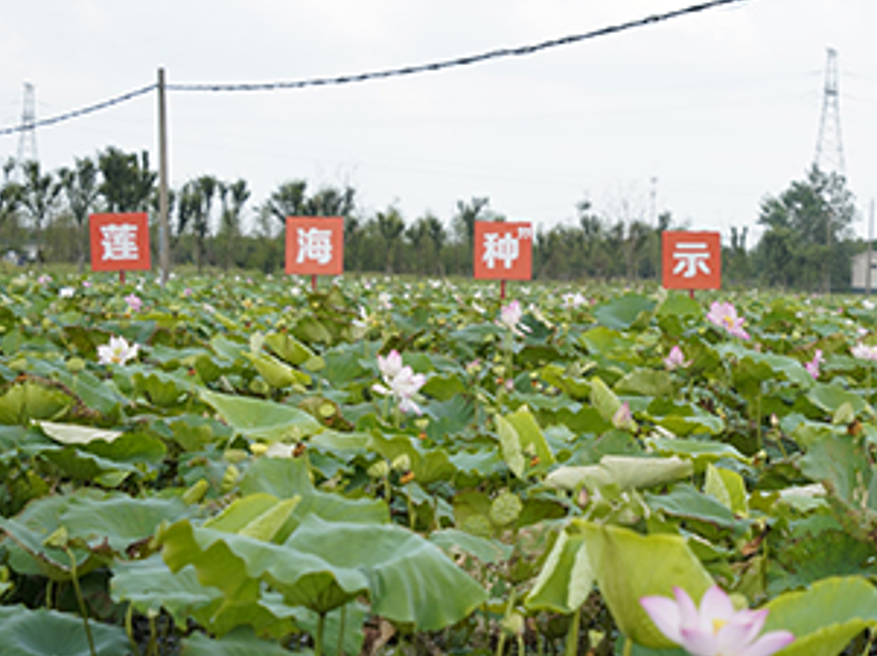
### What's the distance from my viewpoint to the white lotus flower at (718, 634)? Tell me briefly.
Roughly 1.80 metres.

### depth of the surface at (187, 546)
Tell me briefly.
About 1.89 metres.

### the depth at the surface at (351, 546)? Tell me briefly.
The camera is 1.95 metres from the surface at (351, 546).

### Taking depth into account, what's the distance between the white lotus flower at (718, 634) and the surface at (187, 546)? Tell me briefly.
Approximately 0.82 metres.

